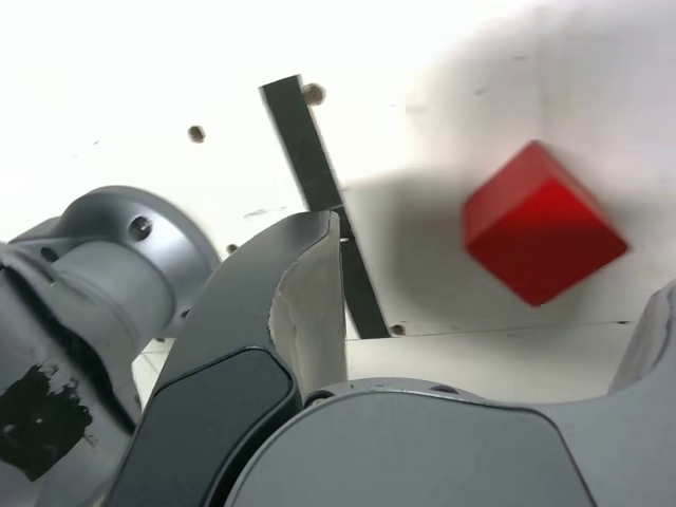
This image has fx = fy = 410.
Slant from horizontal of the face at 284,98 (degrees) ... 0
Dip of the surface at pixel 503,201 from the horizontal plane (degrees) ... 89
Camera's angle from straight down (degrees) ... 35
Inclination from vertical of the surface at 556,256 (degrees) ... 89
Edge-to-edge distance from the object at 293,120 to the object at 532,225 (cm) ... 5.6
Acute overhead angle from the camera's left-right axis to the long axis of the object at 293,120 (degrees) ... 71
